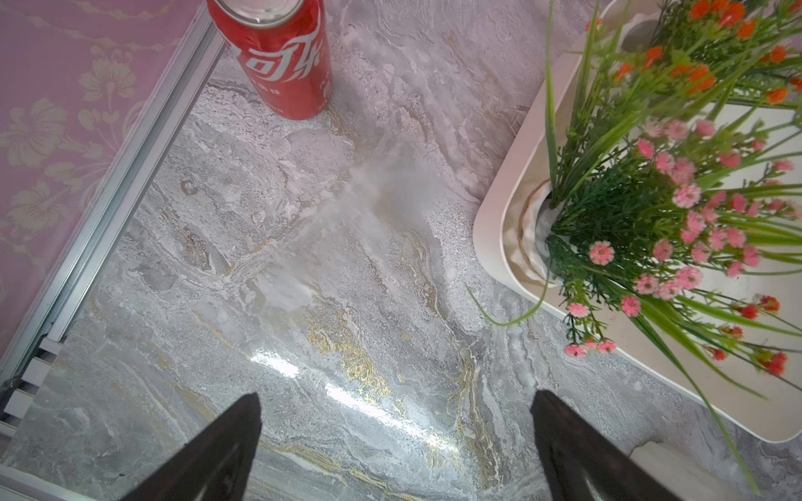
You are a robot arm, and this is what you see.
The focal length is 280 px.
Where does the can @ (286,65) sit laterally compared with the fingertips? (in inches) Best guess: 2.7in left.
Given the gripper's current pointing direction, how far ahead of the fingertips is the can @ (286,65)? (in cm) Something like 13.8cm.
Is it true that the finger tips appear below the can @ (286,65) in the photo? Yes.
